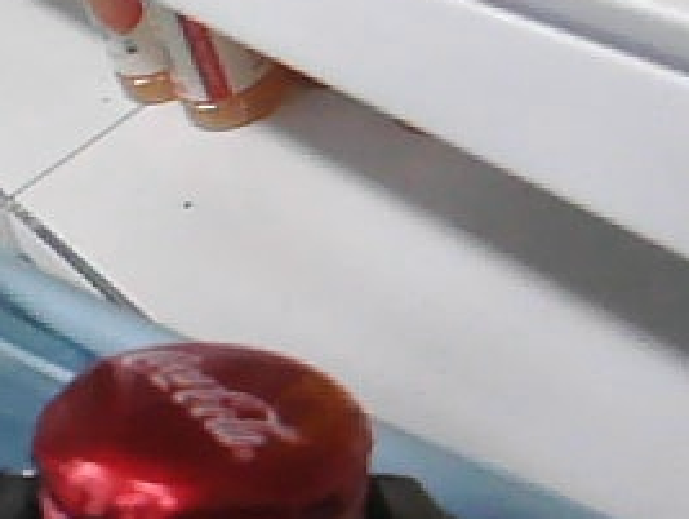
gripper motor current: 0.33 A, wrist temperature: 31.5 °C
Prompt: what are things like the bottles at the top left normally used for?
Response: they're normally used for storing and pouring liquids.

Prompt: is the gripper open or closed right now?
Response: closed around an object

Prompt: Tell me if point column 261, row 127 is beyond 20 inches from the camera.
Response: Yes.

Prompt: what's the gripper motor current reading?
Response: the gripper motor current is 0.33 A.

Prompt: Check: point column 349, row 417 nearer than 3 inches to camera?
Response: No.

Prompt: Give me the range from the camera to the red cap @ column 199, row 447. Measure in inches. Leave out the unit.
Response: 3.8

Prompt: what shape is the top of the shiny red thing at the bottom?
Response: it's round, with a slightly domed top.

